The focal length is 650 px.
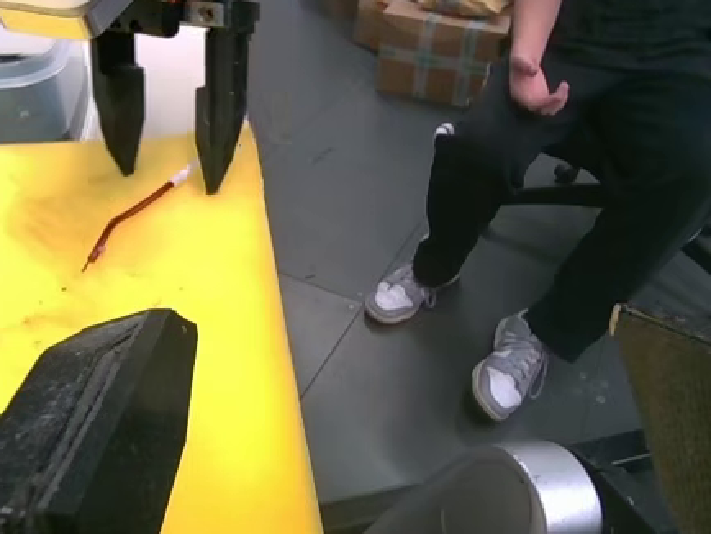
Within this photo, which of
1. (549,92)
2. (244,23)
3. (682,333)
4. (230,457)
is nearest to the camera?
(682,333)

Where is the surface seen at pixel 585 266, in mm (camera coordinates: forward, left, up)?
(1098, -389, 2)

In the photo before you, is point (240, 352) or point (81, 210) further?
point (81, 210)

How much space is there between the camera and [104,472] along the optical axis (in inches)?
2.46

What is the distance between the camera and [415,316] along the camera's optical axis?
4.280 ft

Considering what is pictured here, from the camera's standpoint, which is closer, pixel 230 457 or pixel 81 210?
pixel 230 457

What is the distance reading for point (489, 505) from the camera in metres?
0.333

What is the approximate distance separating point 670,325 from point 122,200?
25.8 centimetres

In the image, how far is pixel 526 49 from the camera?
3.393 ft

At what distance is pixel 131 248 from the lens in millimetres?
270

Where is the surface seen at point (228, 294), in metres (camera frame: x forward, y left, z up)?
(0.254, 0.050, -0.011)

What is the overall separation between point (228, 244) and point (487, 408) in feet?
2.858

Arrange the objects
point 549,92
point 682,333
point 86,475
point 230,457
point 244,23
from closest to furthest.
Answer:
point 86,475 → point 682,333 → point 230,457 → point 244,23 → point 549,92

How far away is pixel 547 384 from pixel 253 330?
103.1 centimetres

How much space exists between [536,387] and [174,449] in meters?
1.115

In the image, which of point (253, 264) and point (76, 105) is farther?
point (76, 105)

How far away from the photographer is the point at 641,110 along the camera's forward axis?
1022mm

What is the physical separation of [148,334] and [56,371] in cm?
1.2

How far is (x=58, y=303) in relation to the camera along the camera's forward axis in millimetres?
244

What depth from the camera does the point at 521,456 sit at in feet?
1.114

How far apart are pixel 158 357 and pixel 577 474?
0.306 metres

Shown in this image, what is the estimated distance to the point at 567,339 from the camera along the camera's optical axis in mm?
1128

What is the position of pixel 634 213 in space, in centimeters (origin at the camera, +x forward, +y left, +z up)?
(103.7, -44.6, 8.5)
